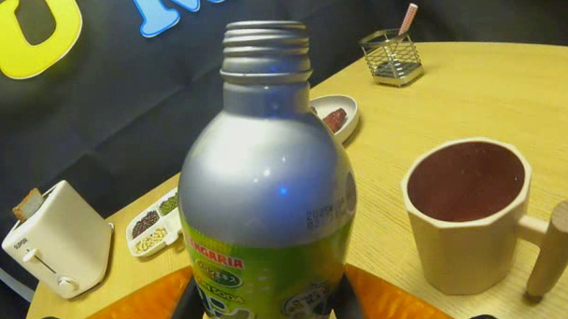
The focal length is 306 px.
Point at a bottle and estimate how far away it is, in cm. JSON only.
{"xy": [266, 201], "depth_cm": 8.4}
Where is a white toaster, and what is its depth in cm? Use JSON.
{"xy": [59, 250], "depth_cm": 34.1}
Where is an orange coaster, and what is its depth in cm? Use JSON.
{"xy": [148, 312], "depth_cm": 9.5}
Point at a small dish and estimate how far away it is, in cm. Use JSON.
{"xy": [336, 115], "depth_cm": 51.1}
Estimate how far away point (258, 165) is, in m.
0.087
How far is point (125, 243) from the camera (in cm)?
47.7
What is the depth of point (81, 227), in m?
0.429
